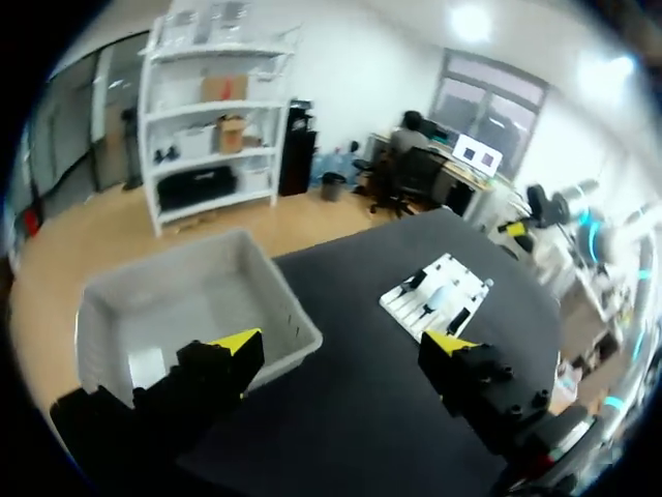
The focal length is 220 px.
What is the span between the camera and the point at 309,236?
68.94 inches

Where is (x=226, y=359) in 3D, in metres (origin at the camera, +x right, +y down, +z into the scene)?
(-0.047, 0.044, 0.073)

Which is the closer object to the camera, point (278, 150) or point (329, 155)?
point (278, 150)

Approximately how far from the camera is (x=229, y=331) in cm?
28.2

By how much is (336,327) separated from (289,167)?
195.9 cm

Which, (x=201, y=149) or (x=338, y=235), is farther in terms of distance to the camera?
(x=338, y=235)

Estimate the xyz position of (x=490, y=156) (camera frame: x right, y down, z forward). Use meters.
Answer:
(1.690, -1.081, 1.844)

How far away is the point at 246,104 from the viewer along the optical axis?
119.2cm

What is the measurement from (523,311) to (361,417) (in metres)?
0.55

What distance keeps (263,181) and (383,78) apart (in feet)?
6.68

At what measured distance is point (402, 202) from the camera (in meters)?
2.34

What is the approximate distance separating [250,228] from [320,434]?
1.71 meters

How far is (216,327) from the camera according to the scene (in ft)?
0.92

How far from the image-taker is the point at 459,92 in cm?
215.2

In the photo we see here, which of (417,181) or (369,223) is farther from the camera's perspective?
(369,223)

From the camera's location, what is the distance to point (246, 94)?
1.15m

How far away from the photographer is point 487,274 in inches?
21.06
